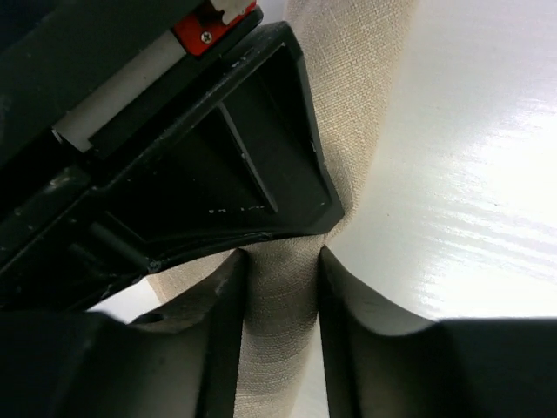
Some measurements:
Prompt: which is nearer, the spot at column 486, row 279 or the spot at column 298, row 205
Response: The spot at column 298, row 205

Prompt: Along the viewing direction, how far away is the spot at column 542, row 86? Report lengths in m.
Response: 0.124 meters

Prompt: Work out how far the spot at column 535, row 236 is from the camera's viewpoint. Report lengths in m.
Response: 0.128 meters

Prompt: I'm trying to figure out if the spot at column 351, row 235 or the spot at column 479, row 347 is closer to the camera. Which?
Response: The spot at column 479, row 347

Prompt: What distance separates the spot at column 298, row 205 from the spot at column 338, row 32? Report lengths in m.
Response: 0.062 meters

